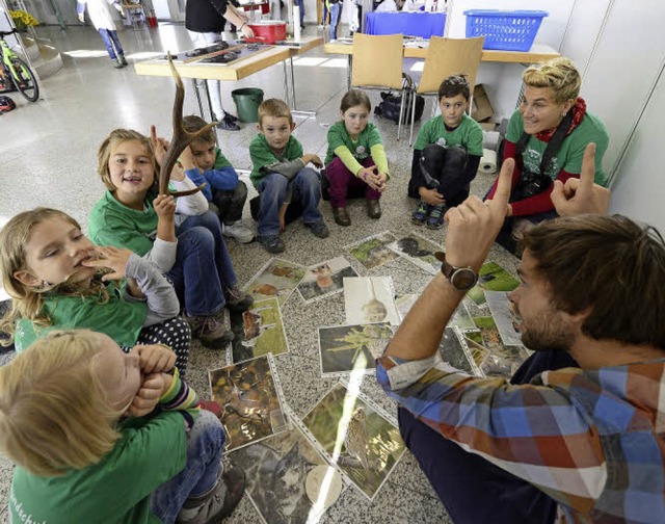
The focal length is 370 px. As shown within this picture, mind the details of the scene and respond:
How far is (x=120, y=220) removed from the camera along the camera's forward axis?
130 cm

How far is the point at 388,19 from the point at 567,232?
5.33 meters

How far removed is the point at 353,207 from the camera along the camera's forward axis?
8.00 ft

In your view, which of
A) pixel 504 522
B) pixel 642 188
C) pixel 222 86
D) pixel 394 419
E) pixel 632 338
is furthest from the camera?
pixel 222 86

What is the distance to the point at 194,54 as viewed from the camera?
2.50m

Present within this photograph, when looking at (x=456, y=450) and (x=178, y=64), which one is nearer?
(x=456, y=450)

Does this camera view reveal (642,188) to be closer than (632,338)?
No

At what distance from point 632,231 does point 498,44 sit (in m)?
3.02

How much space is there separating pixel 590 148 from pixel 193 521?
1.46 metres

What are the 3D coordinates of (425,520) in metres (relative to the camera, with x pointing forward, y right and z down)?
(1.01, 0.25, 0.70)

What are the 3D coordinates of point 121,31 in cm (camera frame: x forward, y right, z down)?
(1019, -581, -632)

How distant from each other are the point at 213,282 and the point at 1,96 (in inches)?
182

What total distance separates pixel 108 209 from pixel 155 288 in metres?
0.39

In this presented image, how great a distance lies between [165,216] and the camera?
4.02ft

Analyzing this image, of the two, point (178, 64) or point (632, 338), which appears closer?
point (632, 338)

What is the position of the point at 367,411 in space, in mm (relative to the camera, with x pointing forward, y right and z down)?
(1252, 117, 503)

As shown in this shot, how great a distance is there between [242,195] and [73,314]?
3.88ft

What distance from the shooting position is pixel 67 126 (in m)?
3.69

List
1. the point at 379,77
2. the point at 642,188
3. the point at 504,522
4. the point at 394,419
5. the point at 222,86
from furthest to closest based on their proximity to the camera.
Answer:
the point at 222,86
the point at 379,77
the point at 642,188
the point at 394,419
the point at 504,522

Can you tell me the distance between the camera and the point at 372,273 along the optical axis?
1.86 metres

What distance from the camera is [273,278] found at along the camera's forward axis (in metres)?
1.85

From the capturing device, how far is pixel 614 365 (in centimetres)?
60

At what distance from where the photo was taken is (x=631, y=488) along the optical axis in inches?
19.6
